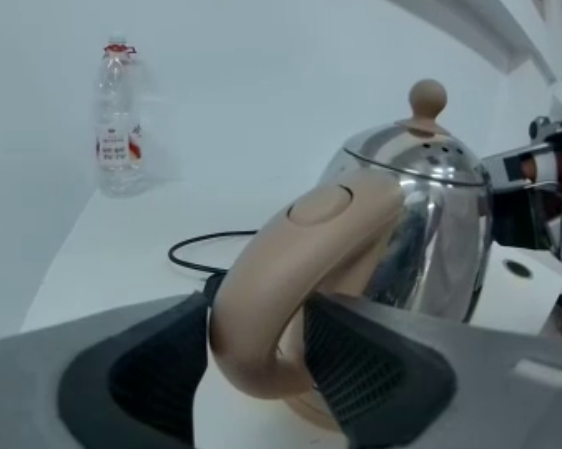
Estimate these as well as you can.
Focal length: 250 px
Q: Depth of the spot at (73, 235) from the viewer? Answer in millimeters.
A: approximately 311 mm
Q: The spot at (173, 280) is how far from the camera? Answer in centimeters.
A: approximately 28.7 cm
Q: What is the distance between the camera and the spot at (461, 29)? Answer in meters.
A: approximately 0.674 m
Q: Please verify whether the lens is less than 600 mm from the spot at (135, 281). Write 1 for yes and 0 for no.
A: 1
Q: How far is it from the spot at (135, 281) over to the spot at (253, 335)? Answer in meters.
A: approximately 0.243 m
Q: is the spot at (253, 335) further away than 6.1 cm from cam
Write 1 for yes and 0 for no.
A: 1
